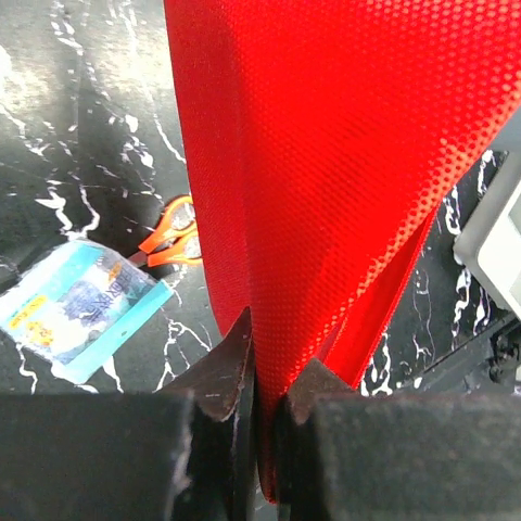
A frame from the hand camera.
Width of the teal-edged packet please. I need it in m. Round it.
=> The teal-edged packet: about 0.07 meters.
